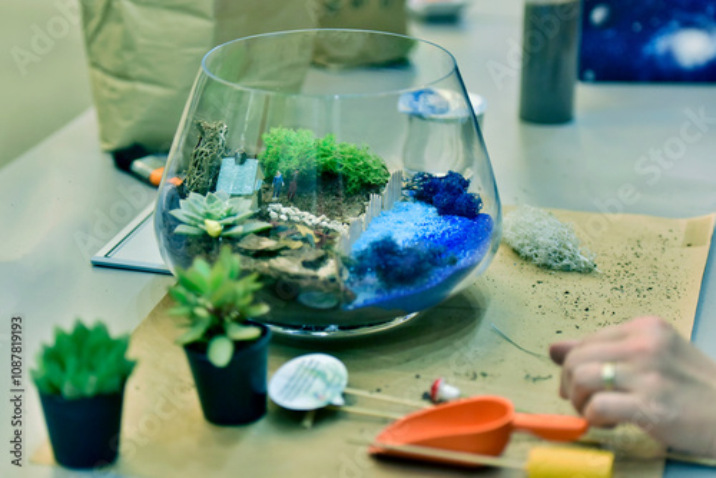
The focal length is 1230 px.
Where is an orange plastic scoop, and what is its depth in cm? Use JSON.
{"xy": [474, 427], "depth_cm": 74.3}
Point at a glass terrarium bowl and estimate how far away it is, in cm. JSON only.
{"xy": [332, 176], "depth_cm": 83.3}
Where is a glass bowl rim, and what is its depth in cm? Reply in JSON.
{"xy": [330, 95], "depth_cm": 81.7}
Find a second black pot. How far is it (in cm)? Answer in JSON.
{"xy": [232, 381], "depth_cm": 75.5}
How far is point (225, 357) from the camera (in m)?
0.729
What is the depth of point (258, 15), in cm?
112.4
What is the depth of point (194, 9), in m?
1.085
